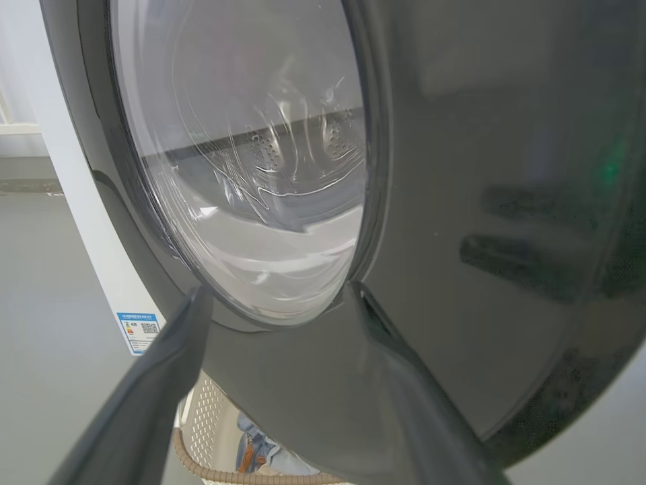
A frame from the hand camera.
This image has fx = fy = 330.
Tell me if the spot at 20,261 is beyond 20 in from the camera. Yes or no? yes
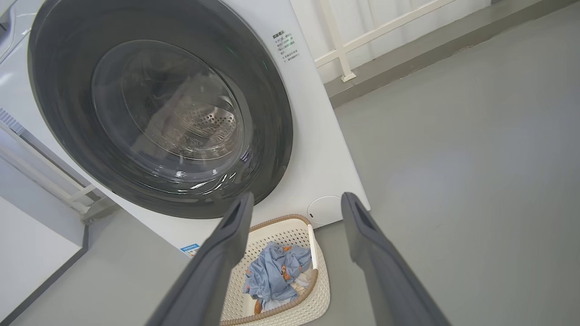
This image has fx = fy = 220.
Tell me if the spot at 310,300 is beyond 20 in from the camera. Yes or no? no
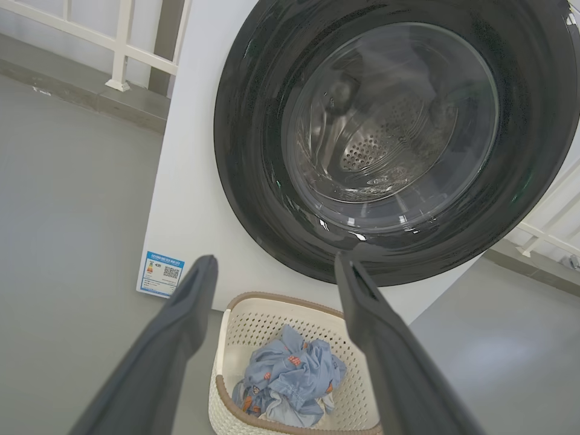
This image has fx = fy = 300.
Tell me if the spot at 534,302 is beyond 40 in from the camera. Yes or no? yes
